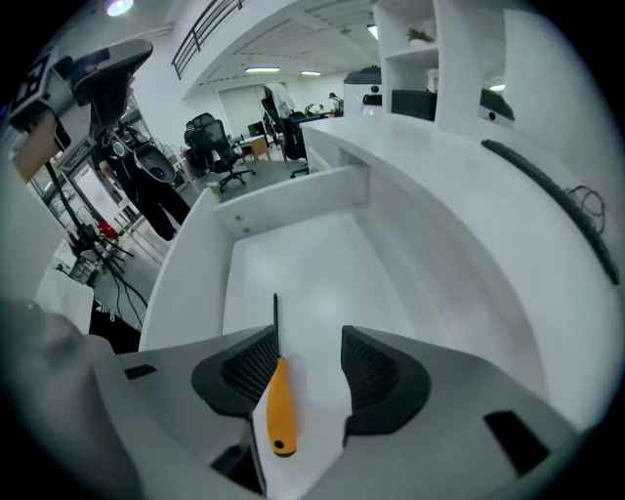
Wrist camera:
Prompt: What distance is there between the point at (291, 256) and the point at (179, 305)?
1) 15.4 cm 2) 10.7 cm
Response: 1

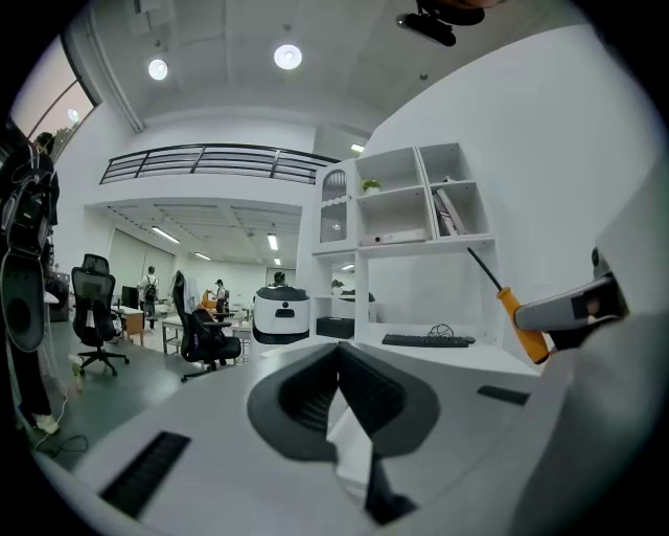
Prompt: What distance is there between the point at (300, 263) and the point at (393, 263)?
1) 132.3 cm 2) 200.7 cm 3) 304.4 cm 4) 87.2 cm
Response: 1

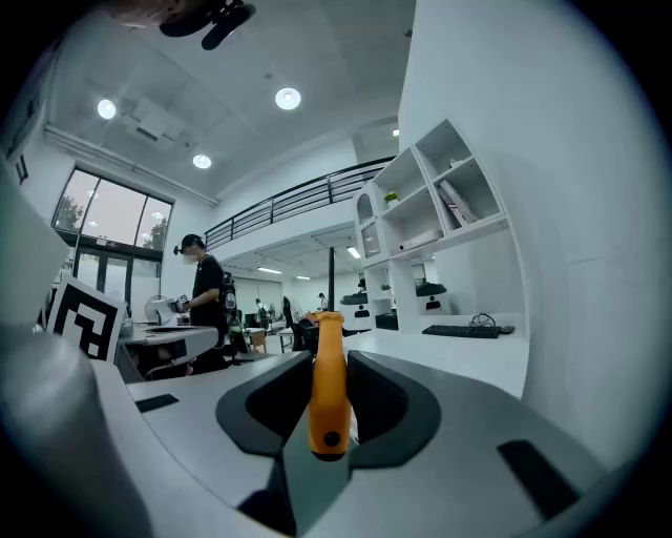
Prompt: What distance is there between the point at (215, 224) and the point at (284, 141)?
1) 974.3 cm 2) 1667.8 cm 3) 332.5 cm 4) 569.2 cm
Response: 3

